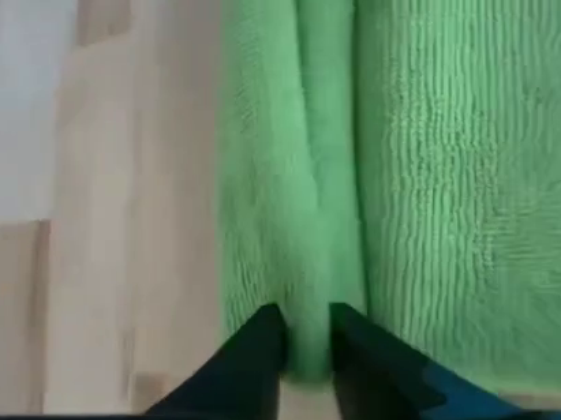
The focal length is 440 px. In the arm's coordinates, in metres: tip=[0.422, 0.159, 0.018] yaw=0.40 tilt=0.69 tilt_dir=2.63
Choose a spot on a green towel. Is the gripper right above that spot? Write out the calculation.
Green towel: pixel (518, 216)
Where the gripper would land: (302, 322)
Offset right in the picture ≈ 0.049 m
Offset up in the picture ≈ 0.023 m
Picture right, in the arm's axes = (cos(yaw), sin(yaw)) = (cos(0.40), sin(0.40)) = (0.921, 0.389)
Picture up, in the arm's axes = (-sin(yaw), cos(yaw)) = (-0.389, 0.921)
Move = offset right × picture right + offset up × picture up = 0.049 × (0.921, 0.389) + 0.023 × (-0.389, 0.921) = (0.036, 0.040) m
New position = tip + move = (0.422, 0.159) + (0.036, 0.040) = (0.458, 0.199) m
Distance to move = √(0.036² + 0.040²) = 0.054 m
Lined up (within 0.02 m)? 0.054 ≥ 0.02, so no
